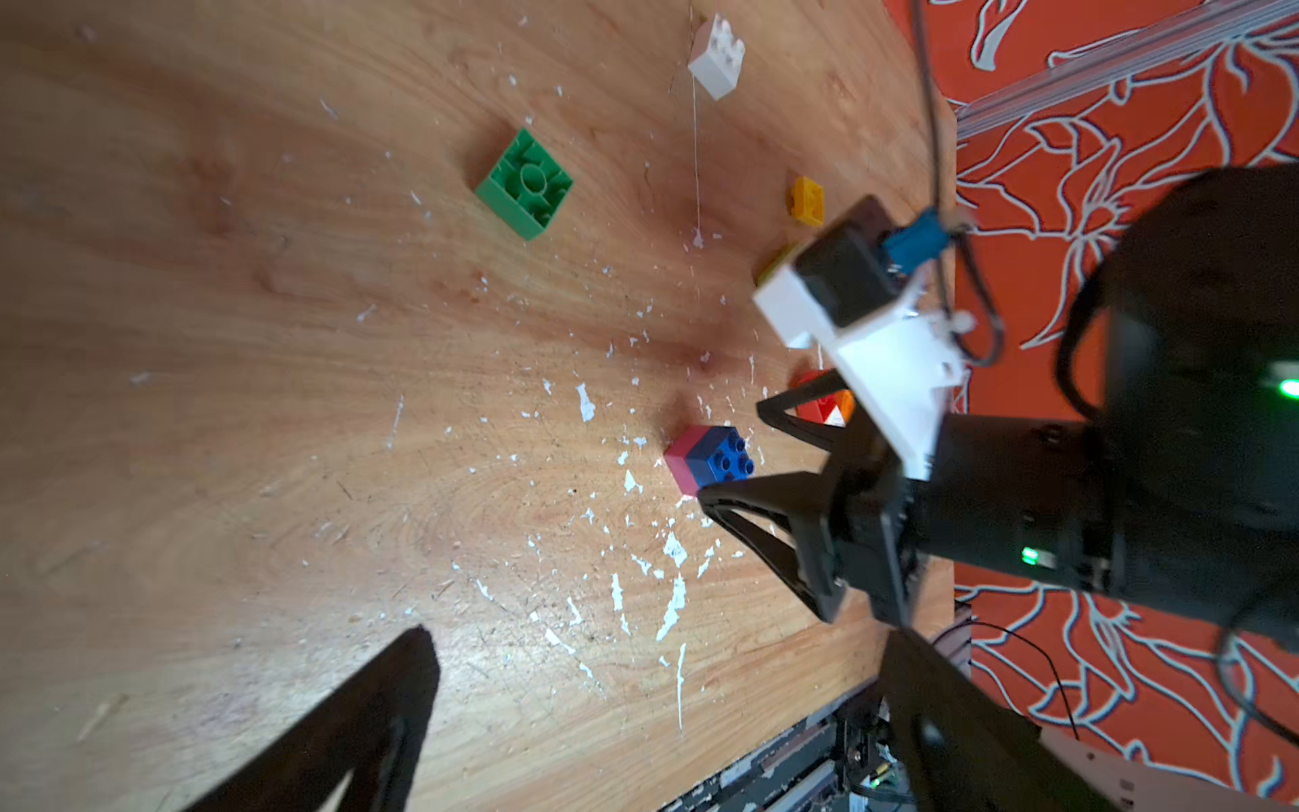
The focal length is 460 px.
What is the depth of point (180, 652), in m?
0.149
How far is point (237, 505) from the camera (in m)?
0.159
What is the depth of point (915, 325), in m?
0.186
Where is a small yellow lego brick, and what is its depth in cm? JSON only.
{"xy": [809, 195], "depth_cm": 39.0}
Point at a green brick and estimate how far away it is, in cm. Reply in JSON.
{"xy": [525, 187], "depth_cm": 21.0}
